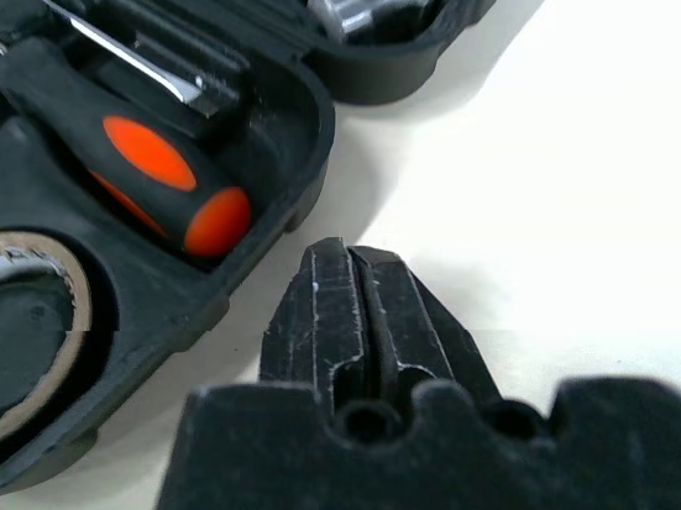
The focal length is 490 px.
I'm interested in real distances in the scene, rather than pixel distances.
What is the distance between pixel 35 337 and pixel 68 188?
4.1cm

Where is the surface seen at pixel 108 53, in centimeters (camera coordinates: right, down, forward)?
(-7.5, -6.5, 15.2)

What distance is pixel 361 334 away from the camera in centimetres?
7.0

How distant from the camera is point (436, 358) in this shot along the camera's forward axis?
6.7 cm

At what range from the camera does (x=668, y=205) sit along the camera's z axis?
15.3 cm

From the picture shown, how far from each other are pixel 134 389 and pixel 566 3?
0.197 m

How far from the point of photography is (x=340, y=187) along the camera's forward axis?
14.9 centimetres

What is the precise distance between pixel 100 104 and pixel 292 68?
2.18 inches

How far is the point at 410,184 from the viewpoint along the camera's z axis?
0.149 m

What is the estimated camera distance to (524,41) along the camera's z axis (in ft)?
0.577

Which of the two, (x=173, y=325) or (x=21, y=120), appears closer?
(x=173, y=325)

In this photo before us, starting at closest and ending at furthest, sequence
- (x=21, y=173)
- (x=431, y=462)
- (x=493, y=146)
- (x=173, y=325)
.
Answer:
1. (x=431, y=462)
2. (x=173, y=325)
3. (x=21, y=173)
4. (x=493, y=146)

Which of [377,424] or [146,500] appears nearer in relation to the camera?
[377,424]

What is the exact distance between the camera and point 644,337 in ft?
0.445

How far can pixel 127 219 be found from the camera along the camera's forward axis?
12.8 cm

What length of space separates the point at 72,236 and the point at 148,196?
23 mm

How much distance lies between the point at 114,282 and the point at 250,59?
3.01 inches

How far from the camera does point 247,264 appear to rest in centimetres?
11.7

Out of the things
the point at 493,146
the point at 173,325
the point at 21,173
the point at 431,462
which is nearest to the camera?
the point at 431,462

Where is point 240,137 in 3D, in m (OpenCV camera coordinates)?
(-0.031, -0.037, 0.150)

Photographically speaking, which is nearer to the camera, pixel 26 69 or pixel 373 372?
pixel 373 372

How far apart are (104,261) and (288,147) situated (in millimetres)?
60

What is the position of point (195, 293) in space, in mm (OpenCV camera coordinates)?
(-33, 9, 112)
